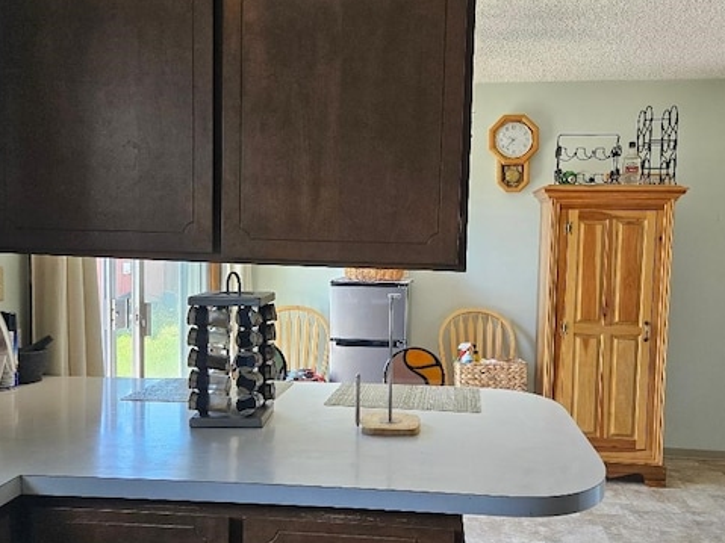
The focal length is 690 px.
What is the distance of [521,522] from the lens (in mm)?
3401

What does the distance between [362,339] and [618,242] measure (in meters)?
1.57

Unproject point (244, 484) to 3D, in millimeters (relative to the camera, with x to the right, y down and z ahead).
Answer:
(-235, 425, 1365)

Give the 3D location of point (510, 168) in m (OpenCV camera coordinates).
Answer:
(0.97, -0.67, 4.49)

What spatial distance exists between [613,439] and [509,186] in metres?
1.70

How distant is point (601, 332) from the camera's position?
12.9ft

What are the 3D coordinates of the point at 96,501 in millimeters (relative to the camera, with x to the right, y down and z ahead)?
(-552, 477, 1424)

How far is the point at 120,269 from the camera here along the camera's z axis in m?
3.32

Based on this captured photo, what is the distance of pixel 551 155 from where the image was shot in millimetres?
4474

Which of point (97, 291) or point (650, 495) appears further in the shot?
point (650, 495)

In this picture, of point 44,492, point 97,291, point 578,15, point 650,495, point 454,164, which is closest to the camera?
point 44,492

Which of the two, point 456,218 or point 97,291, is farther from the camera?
point 97,291

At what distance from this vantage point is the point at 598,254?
3889mm

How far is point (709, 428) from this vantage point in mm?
4418

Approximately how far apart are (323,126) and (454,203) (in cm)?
38

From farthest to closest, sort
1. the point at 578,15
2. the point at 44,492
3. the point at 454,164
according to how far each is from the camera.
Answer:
the point at 578,15 > the point at 454,164 > the point at 44,492

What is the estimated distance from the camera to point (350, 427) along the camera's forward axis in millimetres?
1745

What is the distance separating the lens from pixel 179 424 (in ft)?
5.81

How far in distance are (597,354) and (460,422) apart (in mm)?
2384

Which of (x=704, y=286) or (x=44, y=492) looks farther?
(x=704, y=286)

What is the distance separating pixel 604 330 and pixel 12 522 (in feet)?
10.7

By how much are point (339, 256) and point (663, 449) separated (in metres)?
3.42

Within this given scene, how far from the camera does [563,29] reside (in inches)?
132
